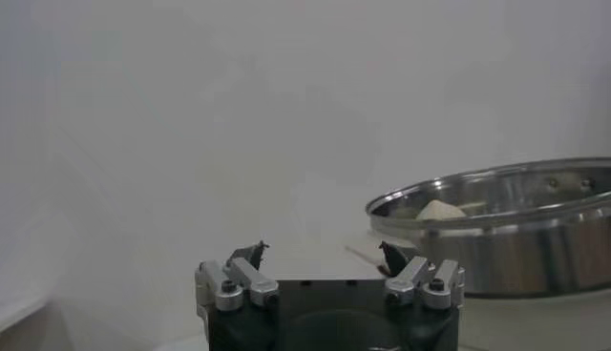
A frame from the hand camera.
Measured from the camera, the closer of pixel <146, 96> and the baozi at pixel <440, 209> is the baozi at pixel <440, 209>.
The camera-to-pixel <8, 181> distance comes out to 62 centimeters.
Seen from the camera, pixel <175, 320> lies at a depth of 69 centimeters.
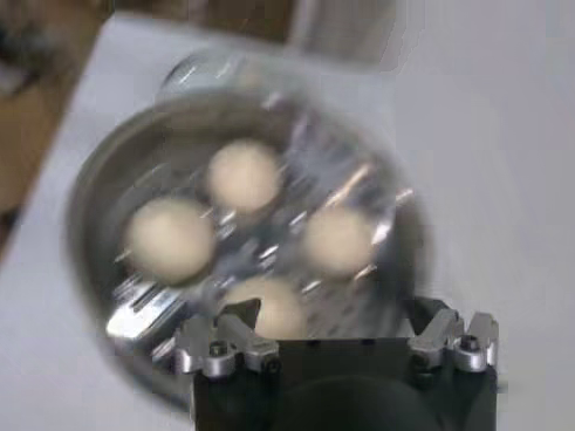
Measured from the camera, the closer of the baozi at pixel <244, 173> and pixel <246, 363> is pixel <246, 363>.
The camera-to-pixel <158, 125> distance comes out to 35 centimeters.
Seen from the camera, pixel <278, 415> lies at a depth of 12 centimeters.
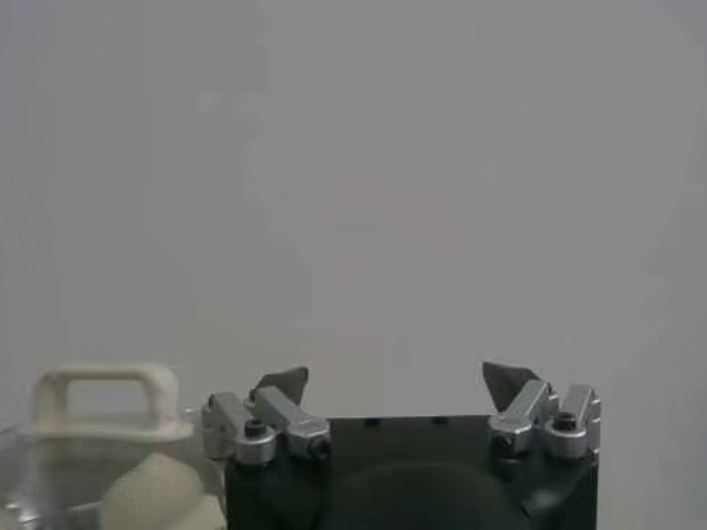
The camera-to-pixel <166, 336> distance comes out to 50 centimeters.
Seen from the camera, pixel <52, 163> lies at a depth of 47 centimeters.
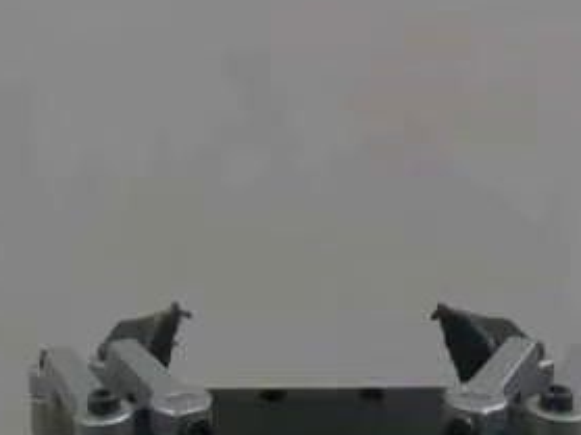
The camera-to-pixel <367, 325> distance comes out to 46 centimeters.
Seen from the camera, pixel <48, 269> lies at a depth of 45 centimeters.
